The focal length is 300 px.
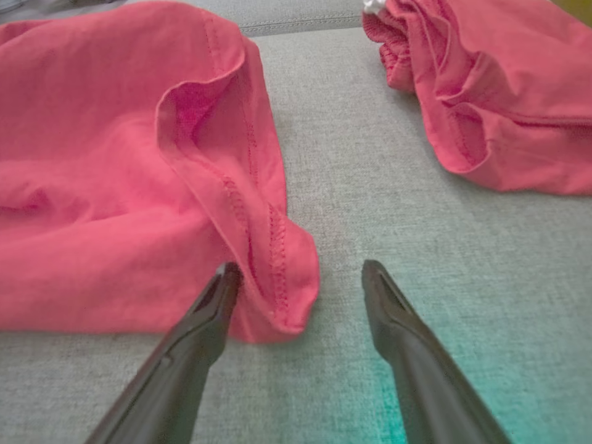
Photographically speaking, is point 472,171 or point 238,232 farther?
point 472,171

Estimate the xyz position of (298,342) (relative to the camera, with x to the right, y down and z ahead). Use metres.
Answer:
(0.001, 0.040, 0.098)

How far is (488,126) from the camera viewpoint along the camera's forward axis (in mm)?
124

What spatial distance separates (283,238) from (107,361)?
73 mm

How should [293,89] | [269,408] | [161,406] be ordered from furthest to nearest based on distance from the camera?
[293,89], [269,408], [161,406]

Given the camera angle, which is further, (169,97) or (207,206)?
(169,97)

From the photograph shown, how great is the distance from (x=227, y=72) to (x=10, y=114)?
3.96 inches

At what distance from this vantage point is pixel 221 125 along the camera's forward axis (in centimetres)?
14.3

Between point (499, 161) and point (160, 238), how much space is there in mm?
136

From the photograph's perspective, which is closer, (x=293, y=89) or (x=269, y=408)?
(x=269, y=408)

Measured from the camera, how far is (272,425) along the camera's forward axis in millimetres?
84

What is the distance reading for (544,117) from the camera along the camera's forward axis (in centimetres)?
13.3

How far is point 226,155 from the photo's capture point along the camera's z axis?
0.447 ft

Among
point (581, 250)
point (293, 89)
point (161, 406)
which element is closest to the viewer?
point (161, 406)

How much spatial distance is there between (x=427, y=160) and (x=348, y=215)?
54 mm

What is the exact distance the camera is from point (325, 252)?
0.391 feet

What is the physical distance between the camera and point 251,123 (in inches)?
5.80

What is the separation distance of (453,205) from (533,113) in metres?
0.05

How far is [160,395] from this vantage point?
0.06 metres

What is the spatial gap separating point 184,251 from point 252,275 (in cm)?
2.5

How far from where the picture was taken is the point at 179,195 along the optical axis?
0.381ft

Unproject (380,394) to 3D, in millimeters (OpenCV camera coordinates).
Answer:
(26, 52, 88)

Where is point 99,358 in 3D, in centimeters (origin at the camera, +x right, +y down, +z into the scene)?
(-6.6, 4.6, 9.8)
